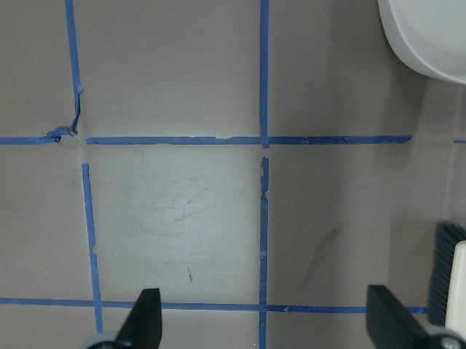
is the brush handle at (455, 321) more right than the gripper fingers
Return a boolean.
True
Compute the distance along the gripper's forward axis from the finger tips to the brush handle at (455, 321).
Approx. 239 mm.
